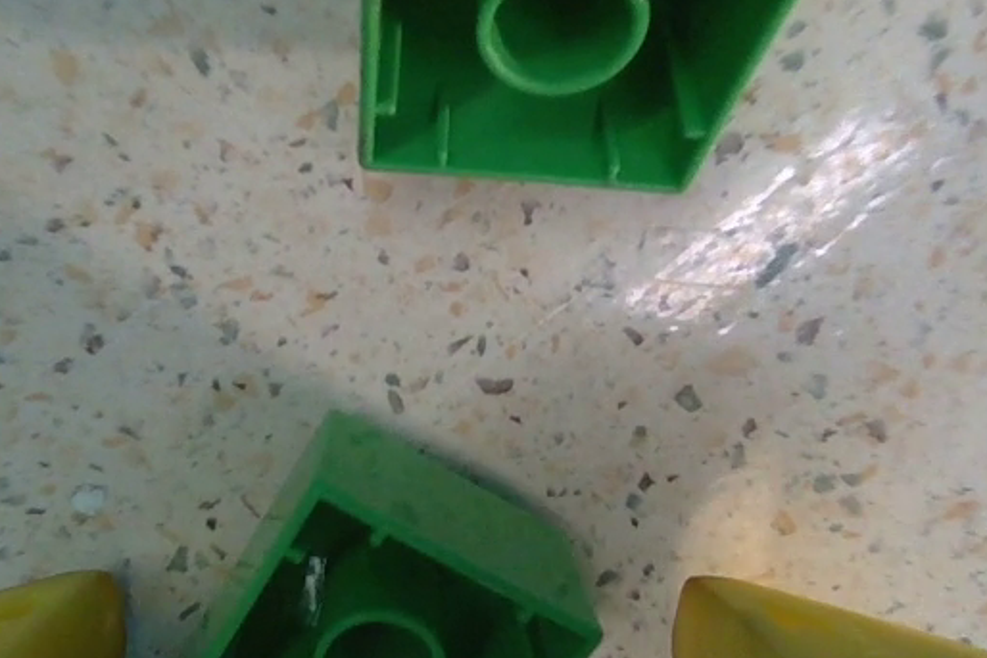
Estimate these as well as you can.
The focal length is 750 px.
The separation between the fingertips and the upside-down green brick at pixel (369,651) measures 13 millimetres.
